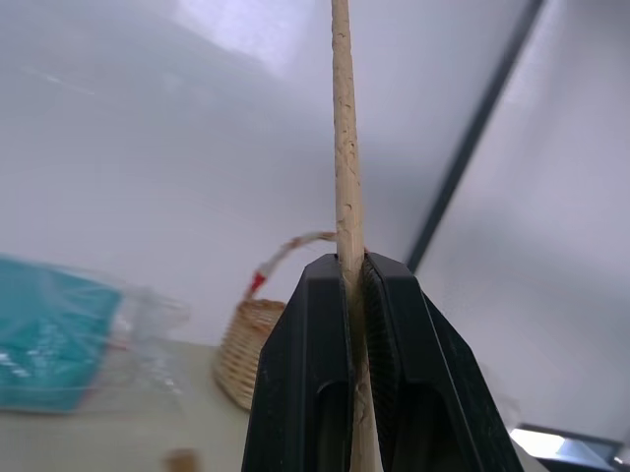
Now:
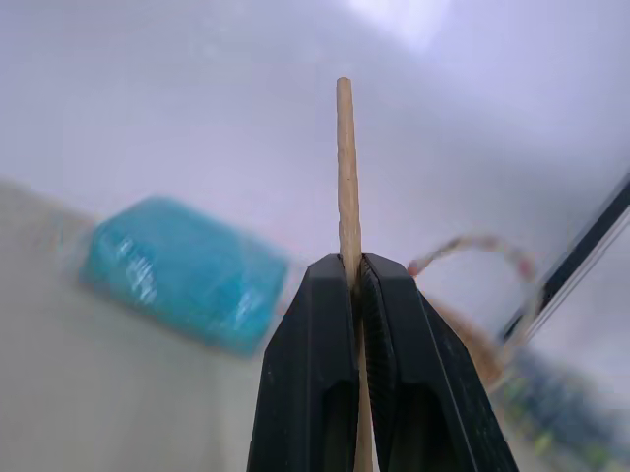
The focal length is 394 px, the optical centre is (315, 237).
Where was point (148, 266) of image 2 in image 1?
out of view
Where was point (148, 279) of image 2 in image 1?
out of view
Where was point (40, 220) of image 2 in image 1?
out of view
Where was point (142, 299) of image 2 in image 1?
out of view
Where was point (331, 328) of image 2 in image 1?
on the gripper
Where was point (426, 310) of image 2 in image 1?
on the gripper
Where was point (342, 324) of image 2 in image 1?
on the gripper
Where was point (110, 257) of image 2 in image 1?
out of view
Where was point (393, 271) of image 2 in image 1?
on the gripper
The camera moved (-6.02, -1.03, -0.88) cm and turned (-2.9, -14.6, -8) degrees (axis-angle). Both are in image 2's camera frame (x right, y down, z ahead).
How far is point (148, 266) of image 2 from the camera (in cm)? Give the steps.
In image 1: out of view, so can't triangulate
Depth: about 41.8 cm
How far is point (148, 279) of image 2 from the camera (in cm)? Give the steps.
In image 1: out of view, so can't triangulate
Depth: about 42.0 cm
